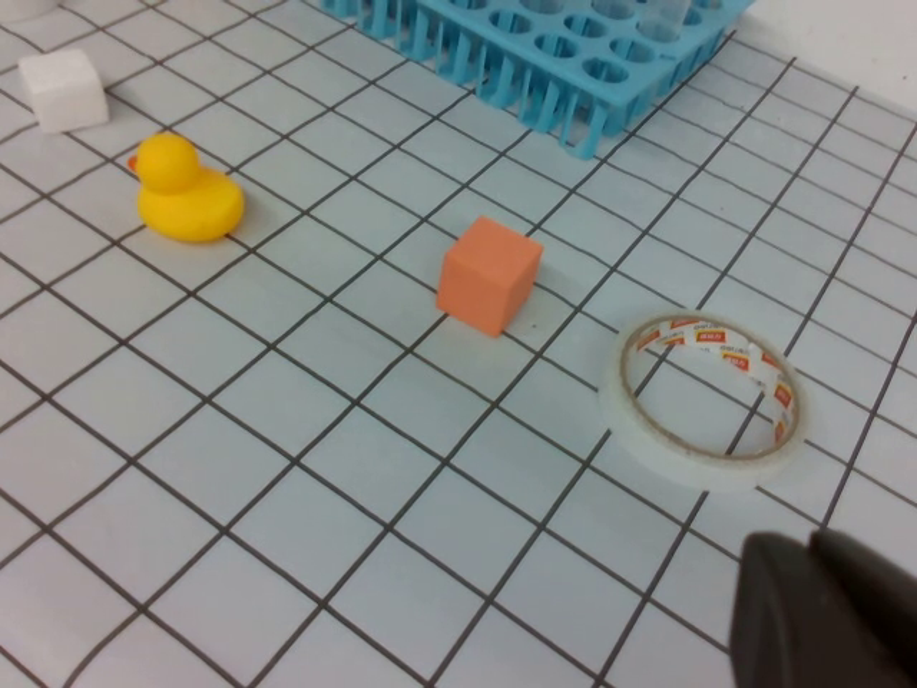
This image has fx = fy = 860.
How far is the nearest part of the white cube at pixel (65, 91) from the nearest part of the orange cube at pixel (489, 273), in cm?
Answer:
21.3
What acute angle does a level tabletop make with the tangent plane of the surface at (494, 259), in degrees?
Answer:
3
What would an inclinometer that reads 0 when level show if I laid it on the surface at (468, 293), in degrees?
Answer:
89
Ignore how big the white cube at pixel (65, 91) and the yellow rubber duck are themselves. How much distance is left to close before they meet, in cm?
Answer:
7.8
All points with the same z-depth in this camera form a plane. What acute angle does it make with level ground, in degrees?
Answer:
41
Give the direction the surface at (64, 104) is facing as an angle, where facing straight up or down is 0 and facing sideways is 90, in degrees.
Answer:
77
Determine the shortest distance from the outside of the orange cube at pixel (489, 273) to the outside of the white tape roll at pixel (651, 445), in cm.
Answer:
4.7
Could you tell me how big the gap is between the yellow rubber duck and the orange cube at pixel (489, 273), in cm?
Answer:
10.5
